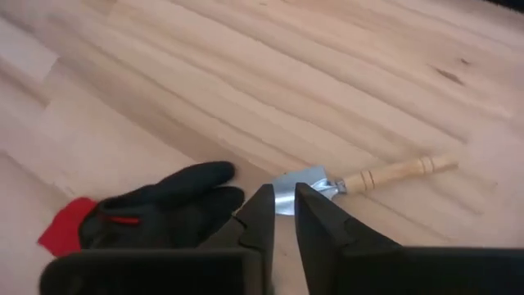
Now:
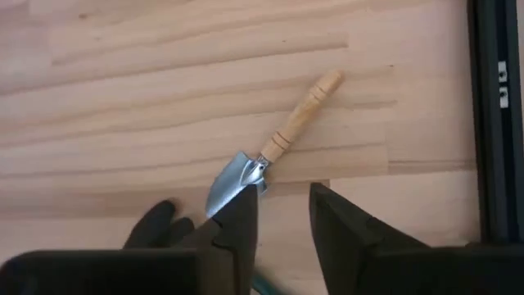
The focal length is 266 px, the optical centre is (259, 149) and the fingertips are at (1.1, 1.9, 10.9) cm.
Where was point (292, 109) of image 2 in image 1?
[390, 162]
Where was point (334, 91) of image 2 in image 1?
[439, 172]
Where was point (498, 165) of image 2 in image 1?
out of view
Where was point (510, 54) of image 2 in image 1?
out of view
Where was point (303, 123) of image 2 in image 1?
[394, 178]
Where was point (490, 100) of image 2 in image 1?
out of view
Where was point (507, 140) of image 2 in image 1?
out of view
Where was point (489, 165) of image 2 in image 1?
out of view
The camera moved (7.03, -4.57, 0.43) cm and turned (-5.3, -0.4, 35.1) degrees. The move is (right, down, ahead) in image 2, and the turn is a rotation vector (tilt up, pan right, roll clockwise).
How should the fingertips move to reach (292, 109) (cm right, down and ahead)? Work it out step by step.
Same point in image 1: (390, 162)
Lens distortion: small
With the camera's turn undone = (390, 162) rotated by (5.3, 0.4, -35.1) degrees = (370, 59)
Parallax in x = 370 - 292 = 78 px
Pixels from centre = 370 - 259 = 111 px
Depth = (focal length * move right - pixels from centre * move ahead) / parallax = (266 * 7.03 - 111 * 0.43) / 78 = (1869.98 - 47.73) / 78 = 1822.25 / 78 = 23.4 cm
Right of the camera = (x - centre x) * depth / focal length = (292 - 259) * 23.4 / 266 = 2.9 cm
Down from the camera = (y - centre y) * depth / focal length = (109 - 149) * 23.4 / 266 = -3.5 cm
From the fingertips = (right, down, depth) - fingertips = (2.9, -3.5, 23.4) - (1.1, 1.9, 10.9) = (1.8, -5.4, 12.5) cm
Between the fingers? no
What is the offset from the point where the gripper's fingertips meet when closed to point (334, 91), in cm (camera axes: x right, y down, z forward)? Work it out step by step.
Same point in image 1: (439, 172)
Lens distortion: small
With the camera's turn undone = (439, 172) rotated by (5.3, 0.4, -35.1) degrees = (417, 39)
Parallax in x = 417 - 334 = 83 px
Pixels from centre = 417 - 259 = 158 px
Depth = (focal length * move right - pixels from centre * move ahead) / parallax = (266 * 7.03 - 158 * 0.43) / 83 = (1869.98 - 67.94) / 83 = 1802.04 / 83 = 21.7 cm
Right of the camera = (x - centre x) * depth / focal length = (334 - 259) * 21.7 / 266 = 6.1 cm
Down from the camera = (y - centre y) * depth / focal length = (91 - 149) * 21.7 / 266 = -4.7 cm
From the fingertips = (right, down, depth) - fingertips = (6.1, -4.7, 21.7) - (1.1, 1.9, 10.9) = (5.0, -6.6, 10.8) cm
Between the fingers? no
